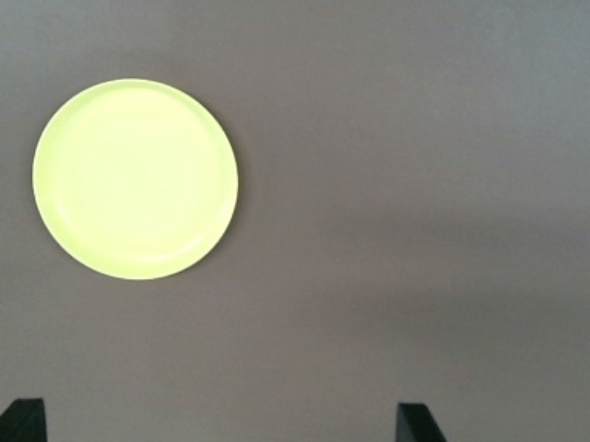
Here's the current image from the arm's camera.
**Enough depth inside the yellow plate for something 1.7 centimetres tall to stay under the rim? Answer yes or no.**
no

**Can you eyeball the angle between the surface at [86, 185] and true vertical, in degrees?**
88°

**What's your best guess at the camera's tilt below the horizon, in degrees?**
76°

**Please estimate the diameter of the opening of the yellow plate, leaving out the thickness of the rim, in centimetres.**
17.2 centimetres

